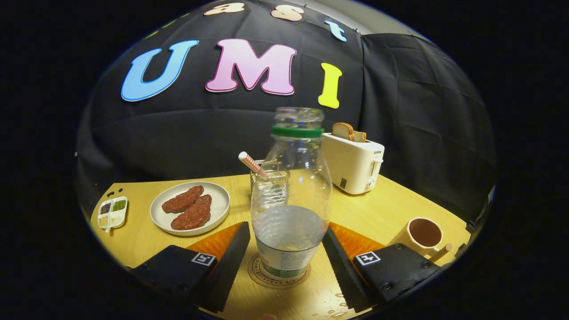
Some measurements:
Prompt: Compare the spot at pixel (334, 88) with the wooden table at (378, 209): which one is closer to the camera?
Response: the wooden table at (378, 209)

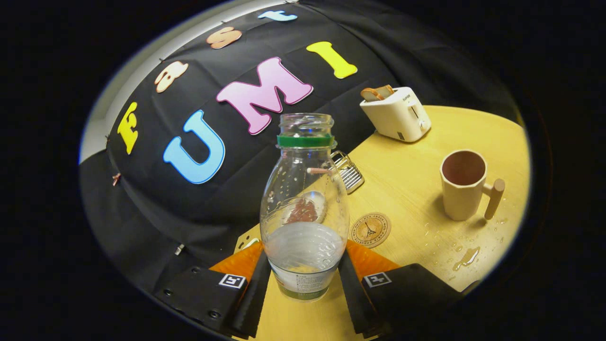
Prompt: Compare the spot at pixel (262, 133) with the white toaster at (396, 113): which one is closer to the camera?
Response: the white toaster at (396, 113)

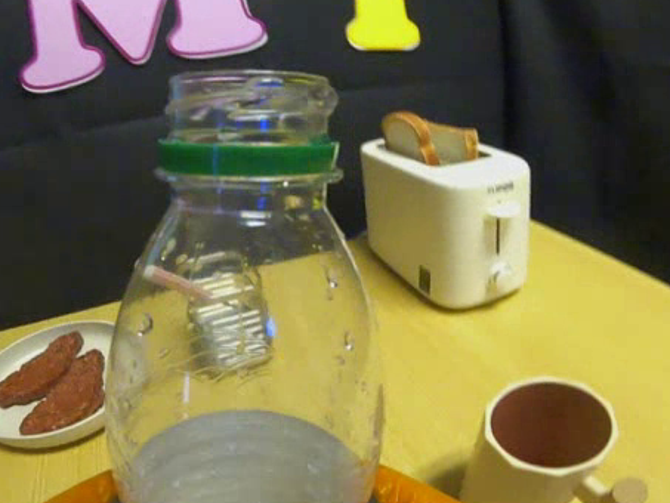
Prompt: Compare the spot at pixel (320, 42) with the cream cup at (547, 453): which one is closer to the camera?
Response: the cream cup at (547, 453)

